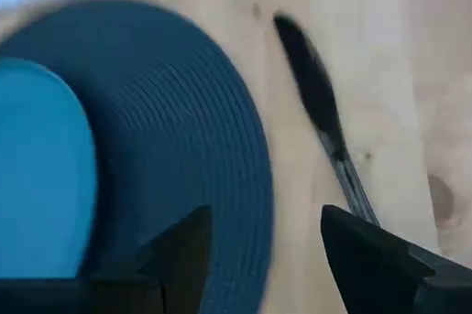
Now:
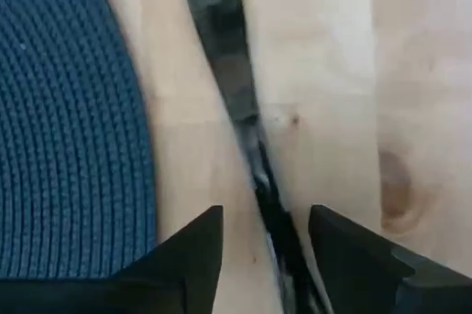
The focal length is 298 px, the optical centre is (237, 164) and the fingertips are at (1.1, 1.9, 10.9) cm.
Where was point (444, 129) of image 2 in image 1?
[471, 161]
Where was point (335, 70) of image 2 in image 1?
[393, 126]
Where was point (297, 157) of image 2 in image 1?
[371, 179]
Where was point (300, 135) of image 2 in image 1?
[372, 165]
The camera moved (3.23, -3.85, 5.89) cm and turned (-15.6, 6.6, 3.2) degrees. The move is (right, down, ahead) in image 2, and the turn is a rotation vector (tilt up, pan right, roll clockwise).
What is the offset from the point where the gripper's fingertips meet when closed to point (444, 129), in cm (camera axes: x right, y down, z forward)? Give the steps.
In image 1: (471, 161)
Lens distortion: small
Corrected for the turn = (471, 161) rotated by (15.6, -6.6, -3.2) degrees = (426, 69)
Disparity in y = 69 − 129 = -60 px
Pixels from centre = 69 − 164 = -95 px
Depth = (focal length × move down − pixels from centre × move ahead) ÷ disparity = (298 × (-3.85) − (-95) × 5.89) ÷ (-60) = (-1147.3 − (-559.55)) ÷ (-60) = -587.75 ÷ (-60) = 9.8 cm
Right of the camera = (x − centre x) × depth ÷ focal length = (444 − 237) × 9.8 ÷ 298 = 6.8 cm
Down from the camera = (y − centre y) × depth ÷ focal length = (129 − 164) × 9.8 ÷ 298 = -1.2 cm
From the fingertips = (right, down, depth) − fingertips = (6.8, -1.2, 9.8) − (1.1, 1.9, 10.9) = (5.7, -3.1, -1.1) cm
Between the fingers? no
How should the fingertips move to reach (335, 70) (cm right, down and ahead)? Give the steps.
In image 1: (393, 126)
Lens distortion: small
Corrected for the turn = (393, 126) rotated by (15.6, -6.6, -3.2) degrees = (357, 35)
Disparity in y = 35 − 70 = -35 px
Pixels from centre = 35 − 164 = -129 px
Depth = (focal length × move down − pixels from centre × move ahead) ÷ disparity = (298 × (-3.85) − (-129) × 5.89) ÷ (-35) = (-1147.3 − (-759.81)) ÷ (-35) = -387.49 ÷ (-35) = 11.1 cm
Right of the camera = (x − centre x) × depth ÷ focal length = (335 − 237) × 11.1 ÷ 298 = 3.7 cm
Down from the camera = (y − centre y) × depth ÷ focal length = (70 − 164) × 11.1 ÷ 298 = -3.5 cm
From the fingertips = (right, down, depth) − fingertips = (3.7, -3.5, 11.1) − (1.1, 1.9, 10.9) = (2.6, -5.4, 0.2) cm
Between the fingers? no
